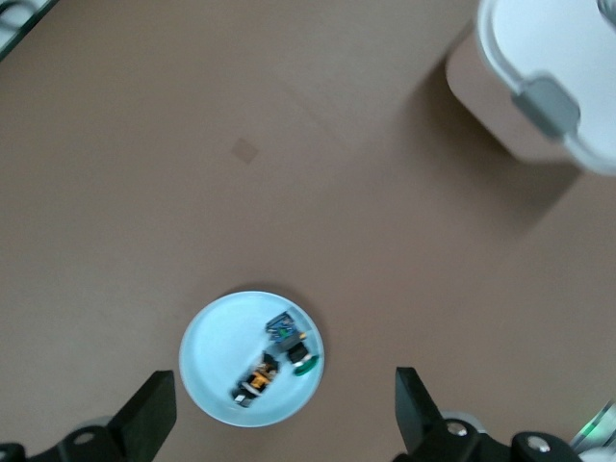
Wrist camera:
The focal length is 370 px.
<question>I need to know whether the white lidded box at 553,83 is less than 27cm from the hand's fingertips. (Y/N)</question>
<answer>N</answer>
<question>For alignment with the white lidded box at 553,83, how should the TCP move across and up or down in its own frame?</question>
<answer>Right by 23.8cm; up by 18.8cm</answer>
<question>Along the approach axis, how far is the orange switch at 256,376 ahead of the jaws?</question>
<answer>29.9cm</answer>
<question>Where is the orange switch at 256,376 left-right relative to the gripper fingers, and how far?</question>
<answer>Left by 6.0cm</answer>
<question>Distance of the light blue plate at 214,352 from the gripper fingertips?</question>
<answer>36.7cm</answer>
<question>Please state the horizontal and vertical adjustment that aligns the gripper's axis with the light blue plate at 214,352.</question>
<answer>Left by 12.0cm; down by 12.4cm</answer>
